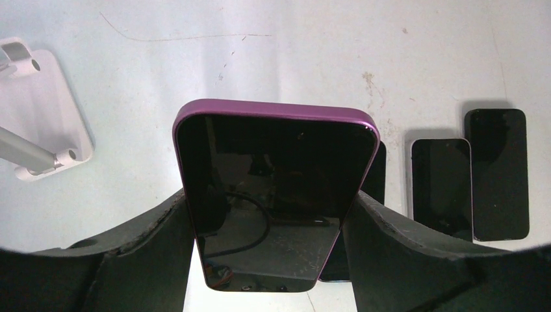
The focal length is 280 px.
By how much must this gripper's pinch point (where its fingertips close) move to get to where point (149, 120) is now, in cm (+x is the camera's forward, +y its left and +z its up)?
(12.1, 12.2, 5.3)

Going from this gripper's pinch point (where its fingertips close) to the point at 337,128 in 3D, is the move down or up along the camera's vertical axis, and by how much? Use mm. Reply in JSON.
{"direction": "up", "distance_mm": 27}

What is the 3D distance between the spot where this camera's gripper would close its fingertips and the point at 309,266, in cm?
4.6

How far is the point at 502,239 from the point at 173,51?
407 mm

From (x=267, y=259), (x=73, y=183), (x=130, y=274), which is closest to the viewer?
(x=130, y=274)

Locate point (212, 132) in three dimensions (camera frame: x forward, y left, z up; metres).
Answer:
(0.093, 0.022, 0.008)

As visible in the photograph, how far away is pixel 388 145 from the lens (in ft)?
0.990

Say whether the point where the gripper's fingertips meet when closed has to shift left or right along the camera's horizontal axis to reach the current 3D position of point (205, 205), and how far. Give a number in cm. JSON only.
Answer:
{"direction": "left", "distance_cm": 2.8}

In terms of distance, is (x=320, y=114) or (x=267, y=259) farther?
(x=267, y=259)

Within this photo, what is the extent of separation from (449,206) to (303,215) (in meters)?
0.250

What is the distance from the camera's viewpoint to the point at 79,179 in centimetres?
25.9

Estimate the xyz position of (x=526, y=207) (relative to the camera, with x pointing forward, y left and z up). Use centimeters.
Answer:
(31.3, -28.2, -5.8)

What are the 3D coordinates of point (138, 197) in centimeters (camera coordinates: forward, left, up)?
(26.5, 13.3, -3.9)

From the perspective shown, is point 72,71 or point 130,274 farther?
point 72,71

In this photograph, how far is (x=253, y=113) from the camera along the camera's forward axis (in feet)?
0.293

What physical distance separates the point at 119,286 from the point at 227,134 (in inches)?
2.04

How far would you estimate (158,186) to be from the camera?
268 mm

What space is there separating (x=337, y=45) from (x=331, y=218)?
0.760 ft

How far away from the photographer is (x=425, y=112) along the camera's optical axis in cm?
30.9

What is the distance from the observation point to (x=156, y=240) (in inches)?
3.37

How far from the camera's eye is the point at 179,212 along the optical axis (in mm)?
107

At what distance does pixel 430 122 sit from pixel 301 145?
10.59 inches

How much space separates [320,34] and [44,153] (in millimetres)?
278

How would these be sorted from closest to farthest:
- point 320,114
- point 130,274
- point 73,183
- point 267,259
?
point 130,274, point 320,114, point 267,259, point 73,183

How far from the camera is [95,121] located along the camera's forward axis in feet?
0.864

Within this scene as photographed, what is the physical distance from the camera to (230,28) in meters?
0.285

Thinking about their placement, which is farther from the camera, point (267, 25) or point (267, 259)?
point (267, 25)
